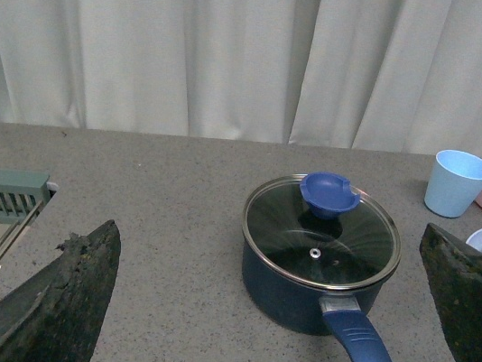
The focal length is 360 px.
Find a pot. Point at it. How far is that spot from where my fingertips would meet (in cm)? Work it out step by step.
Where the fingertips would meet: pixel (271, 233), depth ≈ 10.2 cm
Pot: pixel (326, 288), depth ≈ 31.9 cm
Forward = object depth − fingertip depth = 31.9 − 10.2 = 21.7 cm
Right of the fingertips ≈ 7.1 cm
Down from the fingertips ≈ 8.8 cm
Total distance = √(forward² + right² + down²) = √(21.7² + 7.1² + 8.8²) = 24.5 cm
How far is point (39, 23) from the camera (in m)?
0.605
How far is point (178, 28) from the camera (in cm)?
59.8
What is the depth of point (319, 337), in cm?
37.3
